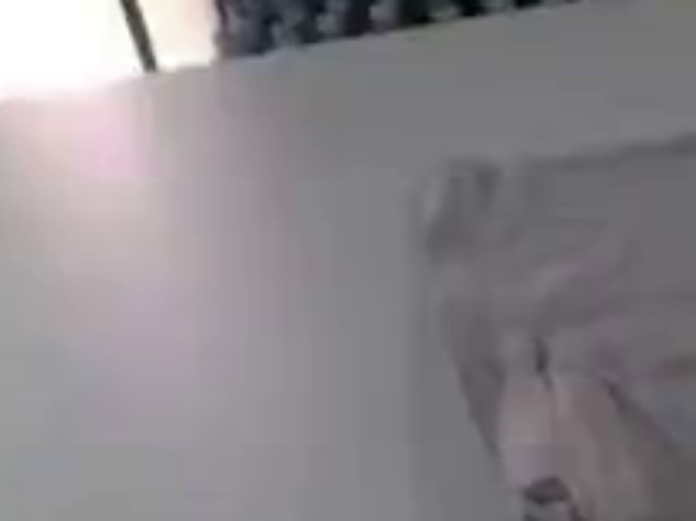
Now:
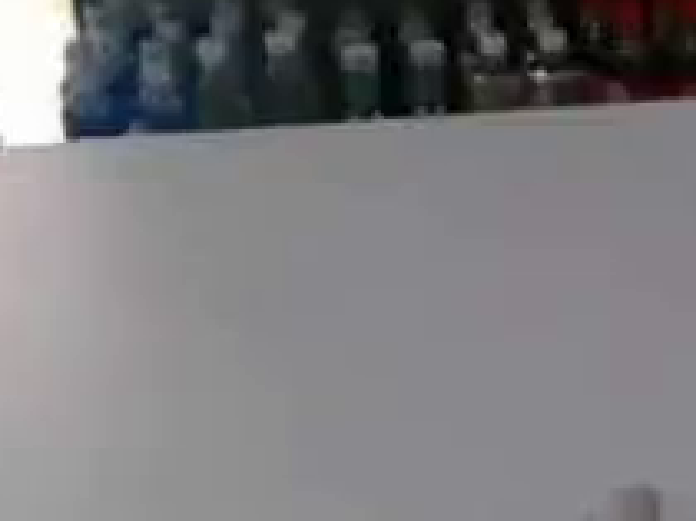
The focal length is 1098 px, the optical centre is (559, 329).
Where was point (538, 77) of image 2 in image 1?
hidden
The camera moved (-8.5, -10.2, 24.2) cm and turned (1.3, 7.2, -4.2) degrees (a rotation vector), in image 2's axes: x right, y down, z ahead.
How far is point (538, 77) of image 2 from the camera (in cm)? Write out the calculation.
Same point in image 1: hidden, so can't triangulate
Depth by eye ~ 120.9 cm
